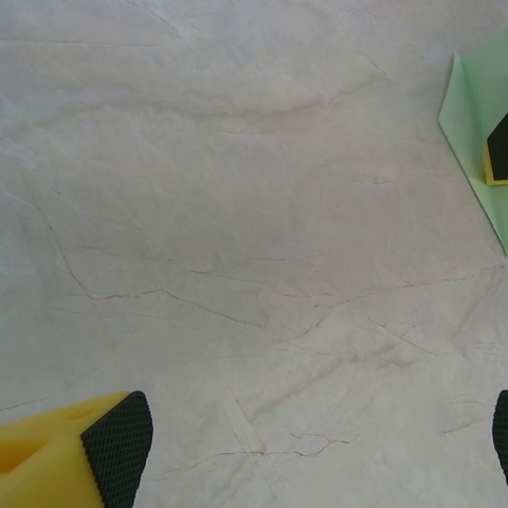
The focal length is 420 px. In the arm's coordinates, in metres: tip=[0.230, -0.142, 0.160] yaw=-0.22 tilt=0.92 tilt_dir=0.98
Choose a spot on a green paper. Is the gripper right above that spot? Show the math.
Green paper: pixel (485, 87)
Where the gripper would land: (199, 419)
Offset right in the image ~ 0.222 m
Offset up in the image ~ 0.280 m
Image right, in the arm's axes = (cos(yaw), sin(yaw)) = (cos(-0.22), sin(-0.22)) = (0.976, -0.218)
Image up, in the arm's axes = (-sin(yaw), cos(yaw)) = (0.218, 0.976)
Move = offset right * image right + offset up * image up = 0.222 * (0.976, -0.218) + 0.280 * (0.218, 0.976) = (0.278, 0.225) m
Target = tip + move = (0.230, -0.142) + (0.278, 0.225) = (0.508, 0.083) m
Distance to move = sqrt(0.278**2 + 0.225**2) = 0.358 m
Lined up (within 0.02 m)? 0.358 >= 0.02, so no
